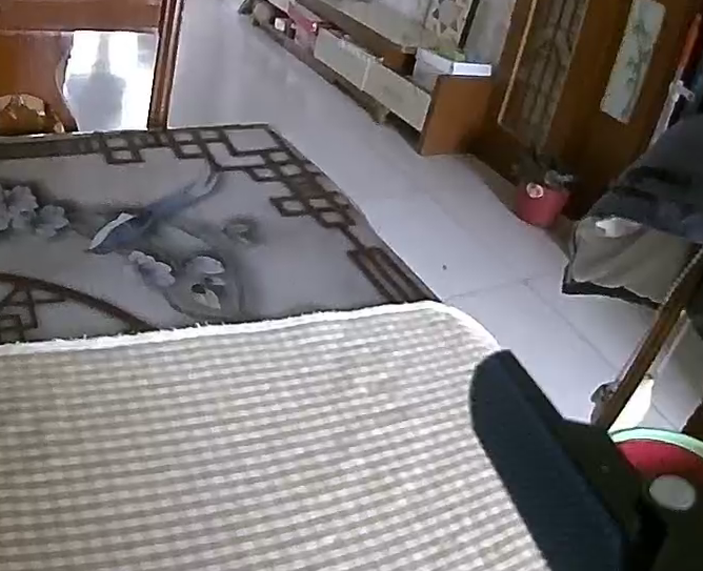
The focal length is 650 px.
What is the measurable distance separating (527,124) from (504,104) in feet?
0.517

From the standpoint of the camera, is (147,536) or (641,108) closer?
(147,536)

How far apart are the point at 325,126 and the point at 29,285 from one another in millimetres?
2475

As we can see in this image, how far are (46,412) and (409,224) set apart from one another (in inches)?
78.42

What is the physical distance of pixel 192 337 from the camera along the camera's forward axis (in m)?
0.496

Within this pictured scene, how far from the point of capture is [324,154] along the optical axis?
2618 millimetres

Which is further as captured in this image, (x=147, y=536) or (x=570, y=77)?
(x=570, y=77)

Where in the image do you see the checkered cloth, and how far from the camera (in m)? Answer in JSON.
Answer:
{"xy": [163, 527], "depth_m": 0.358}

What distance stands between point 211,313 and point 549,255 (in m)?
2.060

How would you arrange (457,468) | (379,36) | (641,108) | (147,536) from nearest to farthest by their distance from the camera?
(147,536)
(457,468)
(641,108)
(379,36)

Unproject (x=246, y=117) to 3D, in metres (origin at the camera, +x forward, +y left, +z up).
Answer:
(2.758, 0.454, 0.740)

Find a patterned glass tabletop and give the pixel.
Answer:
[47, 243]

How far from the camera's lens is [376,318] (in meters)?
0.577

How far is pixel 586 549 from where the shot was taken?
0.084m

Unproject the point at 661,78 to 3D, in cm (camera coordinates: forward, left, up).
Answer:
(216.1, -120.5, 70.6)

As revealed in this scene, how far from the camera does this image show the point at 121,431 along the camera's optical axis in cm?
40.3

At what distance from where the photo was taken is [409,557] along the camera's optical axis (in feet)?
1.275

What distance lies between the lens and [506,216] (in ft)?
8.371

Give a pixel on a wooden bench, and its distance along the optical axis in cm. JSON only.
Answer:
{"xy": [16, 43], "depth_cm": 66.0}

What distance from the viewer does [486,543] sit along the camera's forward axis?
411 mm
